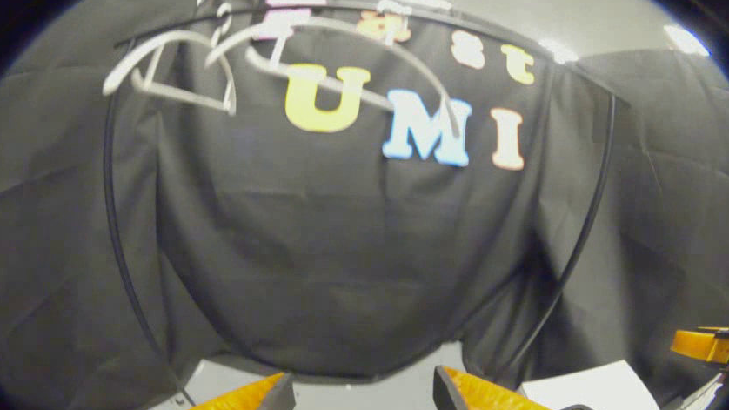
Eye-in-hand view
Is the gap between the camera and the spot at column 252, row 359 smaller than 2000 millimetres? Yes
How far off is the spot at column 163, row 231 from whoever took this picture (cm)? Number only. 91.1
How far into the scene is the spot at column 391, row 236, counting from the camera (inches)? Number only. 44.0
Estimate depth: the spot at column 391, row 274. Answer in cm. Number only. 113.2
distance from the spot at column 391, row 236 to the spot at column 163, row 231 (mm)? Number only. 950
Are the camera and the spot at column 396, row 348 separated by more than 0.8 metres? Yes
